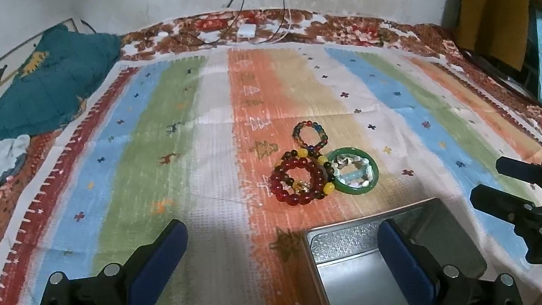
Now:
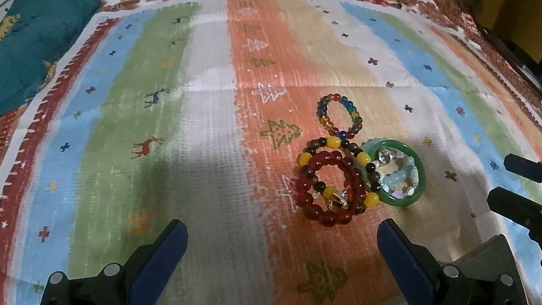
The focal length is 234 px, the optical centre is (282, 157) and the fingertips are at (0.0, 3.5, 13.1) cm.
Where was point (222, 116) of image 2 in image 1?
[223, 140]
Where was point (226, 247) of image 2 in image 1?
[219, 217]
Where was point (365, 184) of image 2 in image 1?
[324, 177]
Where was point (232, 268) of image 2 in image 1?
[222, 230]
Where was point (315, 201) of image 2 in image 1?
[284, 188]
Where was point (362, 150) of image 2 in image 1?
[322, 155]
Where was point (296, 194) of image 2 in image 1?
[271, 185]
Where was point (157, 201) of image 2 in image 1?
[174, 192]
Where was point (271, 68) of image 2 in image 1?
[260, 106]
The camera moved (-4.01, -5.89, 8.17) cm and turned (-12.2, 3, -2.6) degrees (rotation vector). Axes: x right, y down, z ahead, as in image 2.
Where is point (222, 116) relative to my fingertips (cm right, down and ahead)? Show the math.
In image 1: (223, 140)
Lens distortion: small
Without the rotation = (223, 140) rotated by (12.2, -3, 2.6) degrees = (209, 85)
Disparity in y = 85 - 116 = -31 px
Pixels from centre = 85 - 157 = -72 px
Depth = (focal length × move down - pixels from centre × move ahead) / disparity = (234 × (-5.89) - (-72) × 8.17) / (-31) = (-1378.26 - (-588.24)) / (-31) = -790.02 / (-31) = 25.5 cm
Right of the camera ≈ -6.8 cm
Down from the camera ≈ -4.6 cm
From the fingertips = (right, down, depth) - fingertips = (-6.8, -4.6, 25.5) - (0.0, 3.5, 13.1) = (-6.8, -8.1, 12.4) cm
Between the fingers? no
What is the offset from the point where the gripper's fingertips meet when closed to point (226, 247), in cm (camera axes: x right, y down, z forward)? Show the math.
In image 1: (219, 217)
Lens distortion: small
Without the rotation = (219, 217) rotated by (12.2, -3, 2.6) degrees = (206, 163)
Disparity in y = 163 - 247 = -84 px
Pixels from centre = 163 - 157 = 6 px
Depth = (focal length × move down - pixels from centre × move ahead) / disparity = (234 × (-5.89) - 6 × 8.17) / (-84) = (-1378.26 - 49.02) / (-84) = -1427.28 / (-84) = 17.0 cm
Right of the camera ≈ -4.4 cm
Down from the camera ≈ 7.0 cm
From the fingertips = (right, down, depth) - fingertips = (-4.4, 7.0, 17.0) - (0.0, 3.5, 13.1) = (-4.4, 3.5, 3.9) cm
Between the fingers? no
